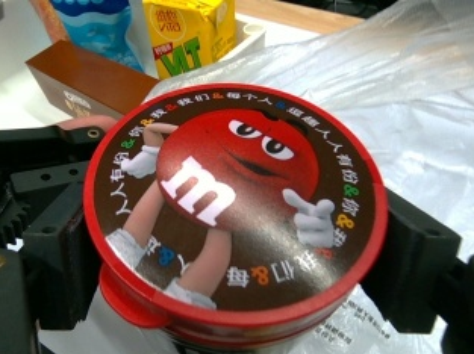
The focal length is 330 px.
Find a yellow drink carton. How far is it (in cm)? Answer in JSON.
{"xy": [187, 29], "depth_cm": 25.6}
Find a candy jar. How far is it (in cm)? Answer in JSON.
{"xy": [233, 204], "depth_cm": 7.4}
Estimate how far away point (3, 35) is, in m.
0.38
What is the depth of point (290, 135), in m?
0.09
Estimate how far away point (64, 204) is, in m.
0.08
